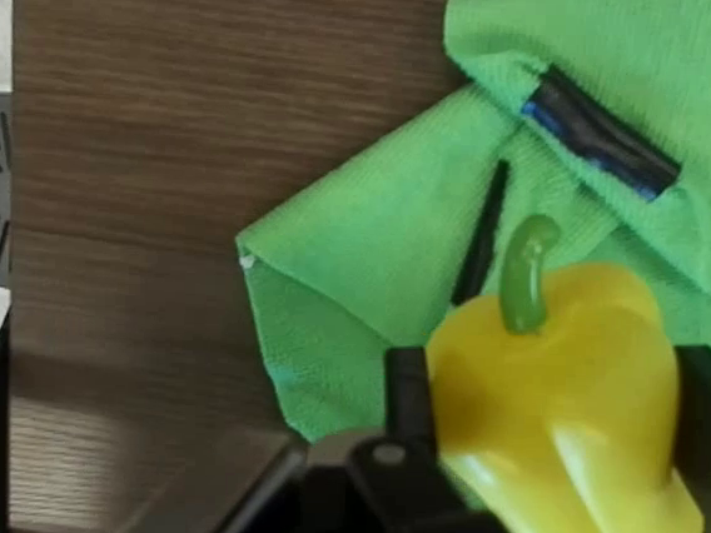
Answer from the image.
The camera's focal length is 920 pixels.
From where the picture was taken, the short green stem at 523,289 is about 16 centimetres away.
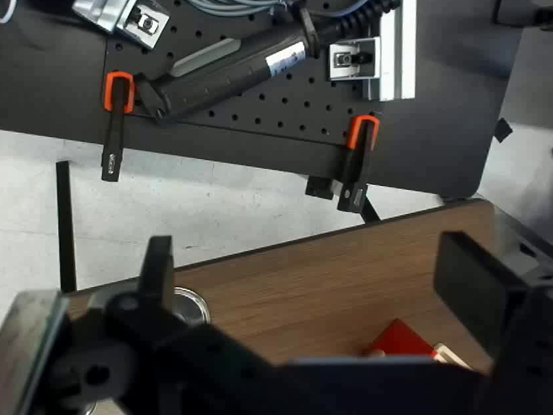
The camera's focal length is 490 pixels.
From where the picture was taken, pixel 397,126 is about 58 centimetres away.
